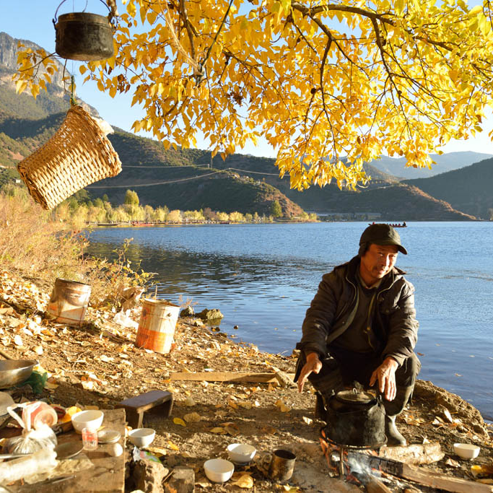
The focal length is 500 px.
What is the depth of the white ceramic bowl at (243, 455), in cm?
363.9
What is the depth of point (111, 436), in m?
3.12
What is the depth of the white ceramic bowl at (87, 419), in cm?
318.9
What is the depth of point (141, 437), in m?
3.56
